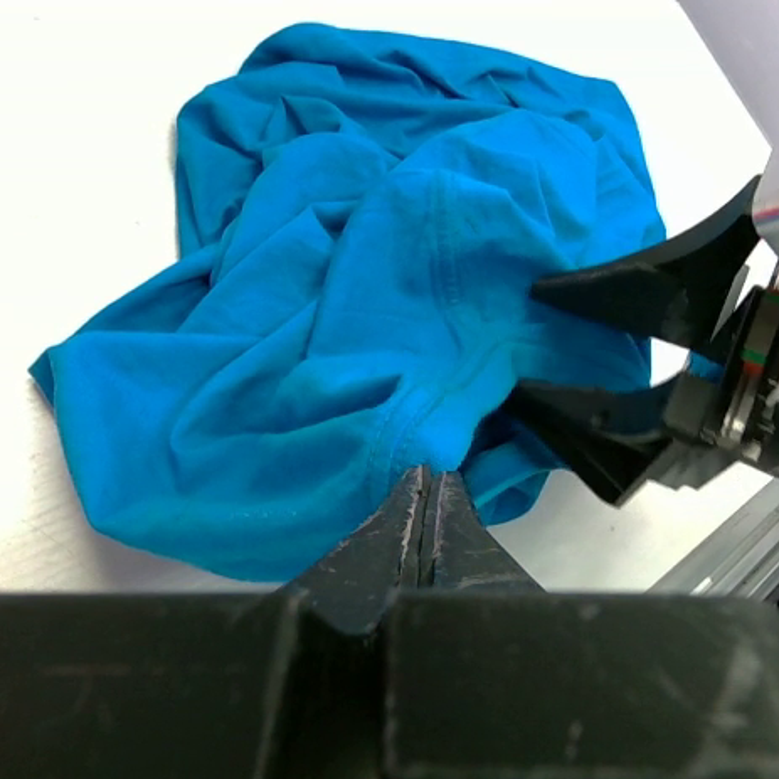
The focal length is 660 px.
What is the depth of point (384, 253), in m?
0.30
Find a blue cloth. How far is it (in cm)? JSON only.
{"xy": [379, 185], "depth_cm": 30.2}
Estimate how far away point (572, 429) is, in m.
0.26
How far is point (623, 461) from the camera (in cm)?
26.4
